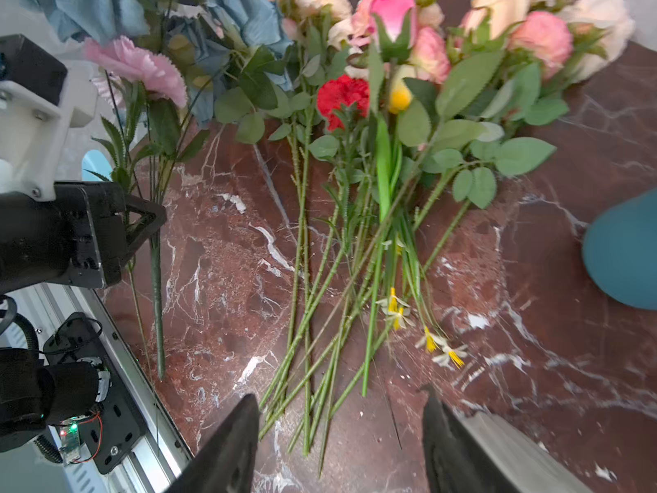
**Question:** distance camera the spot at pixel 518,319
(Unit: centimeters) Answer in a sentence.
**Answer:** The z-distance from the camera to the spot at pixel 518,319 is 28.8 cm.

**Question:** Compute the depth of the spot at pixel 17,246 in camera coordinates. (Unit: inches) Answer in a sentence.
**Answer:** The spot at pixel 17,246 is at a depth of 6.6 in.

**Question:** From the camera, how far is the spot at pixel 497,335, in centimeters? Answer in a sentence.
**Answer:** From the viewpoint of this photo, the spot at pixel 497,335 is 29.0 cm away.

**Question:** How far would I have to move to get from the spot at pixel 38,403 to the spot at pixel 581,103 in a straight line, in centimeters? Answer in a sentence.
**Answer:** The actual distance between the spot at pixel 38,403 and the spot at pixel 581,103 is close to 69.0 cm.

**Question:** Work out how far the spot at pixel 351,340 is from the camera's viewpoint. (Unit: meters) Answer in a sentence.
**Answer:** From the lens, the spot at pixel 351,340 is about 0.324 m away.

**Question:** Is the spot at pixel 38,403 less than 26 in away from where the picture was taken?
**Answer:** yes

